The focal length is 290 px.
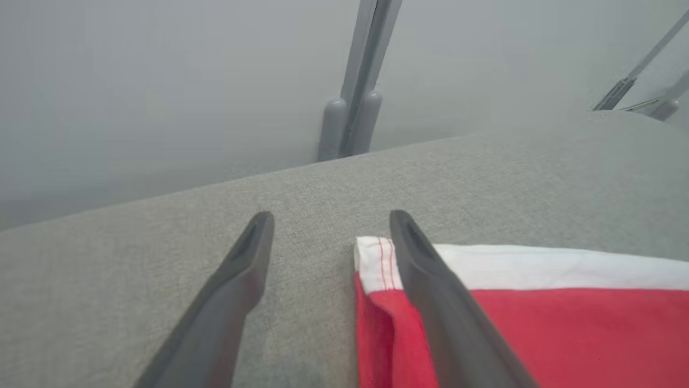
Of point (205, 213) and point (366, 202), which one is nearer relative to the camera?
point (205, 213)

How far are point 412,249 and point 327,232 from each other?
90mm

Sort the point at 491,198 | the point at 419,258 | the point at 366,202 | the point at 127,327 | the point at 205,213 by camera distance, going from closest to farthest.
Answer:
1. the point at 419,258
2. the point at 127,327
3. the point at 205,213
4. the point at 366,202
5. the point at 491,198

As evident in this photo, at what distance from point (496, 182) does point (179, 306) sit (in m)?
0.236

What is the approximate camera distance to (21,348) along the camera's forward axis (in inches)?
3.92

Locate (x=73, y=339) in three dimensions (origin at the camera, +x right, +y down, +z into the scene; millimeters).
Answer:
(-105, 56, 106)

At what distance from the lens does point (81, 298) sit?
11.7 cm

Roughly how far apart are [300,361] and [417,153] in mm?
186

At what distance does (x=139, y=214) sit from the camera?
15.5 cm

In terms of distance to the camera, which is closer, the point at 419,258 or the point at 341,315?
the point at 419,258

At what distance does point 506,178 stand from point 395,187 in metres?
0.108

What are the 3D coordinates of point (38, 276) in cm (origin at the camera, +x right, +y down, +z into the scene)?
(-13.5, 3.6, 11.9)

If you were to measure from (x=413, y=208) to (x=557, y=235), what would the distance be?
110 mm

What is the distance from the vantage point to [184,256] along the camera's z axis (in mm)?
140

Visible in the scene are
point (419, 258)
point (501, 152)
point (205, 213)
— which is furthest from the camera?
point (501, 152)

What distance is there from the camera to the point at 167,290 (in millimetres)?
127

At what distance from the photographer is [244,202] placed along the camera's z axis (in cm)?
17.4

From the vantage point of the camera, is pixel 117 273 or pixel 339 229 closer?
pixel 117 273

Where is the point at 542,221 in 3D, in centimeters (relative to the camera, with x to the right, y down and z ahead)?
(14.7, 2.1, 21.8)

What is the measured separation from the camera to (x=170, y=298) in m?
0.125

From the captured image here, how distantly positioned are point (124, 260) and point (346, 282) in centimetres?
10.7

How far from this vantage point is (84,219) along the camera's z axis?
0.147 m

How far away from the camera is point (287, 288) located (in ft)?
0.457
